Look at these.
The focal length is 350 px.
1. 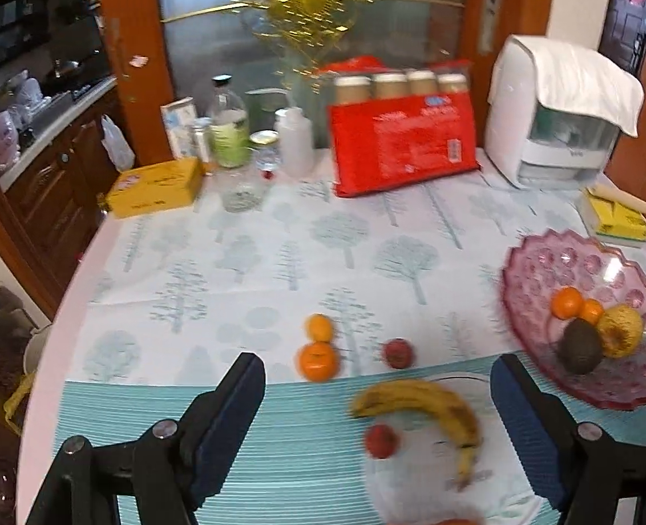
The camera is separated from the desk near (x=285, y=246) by 52.4 cm.
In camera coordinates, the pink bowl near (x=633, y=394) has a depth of 24.8 cm.
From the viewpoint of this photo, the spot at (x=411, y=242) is 51.4 cm away.
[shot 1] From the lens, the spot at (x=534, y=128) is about 49.7 cm away.
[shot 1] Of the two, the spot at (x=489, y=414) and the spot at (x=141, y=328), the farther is the spot at (x=141, y=328).
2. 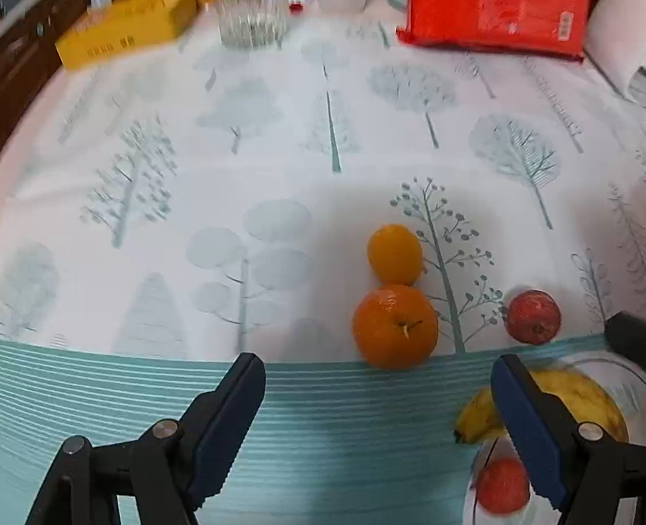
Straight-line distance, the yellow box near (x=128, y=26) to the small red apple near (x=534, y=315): 49.7 cm.
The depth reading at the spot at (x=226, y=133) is 26.2 cm.
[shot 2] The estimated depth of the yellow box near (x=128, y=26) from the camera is 30.3 cm.
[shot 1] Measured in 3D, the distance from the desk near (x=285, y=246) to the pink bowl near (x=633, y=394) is 50.5 cm.
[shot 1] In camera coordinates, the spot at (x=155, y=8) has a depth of 48.9 cm.
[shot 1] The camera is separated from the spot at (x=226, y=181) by 58.5 cm.
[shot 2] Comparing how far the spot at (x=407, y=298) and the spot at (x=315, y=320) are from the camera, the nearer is the spot at (x=407, y=298).
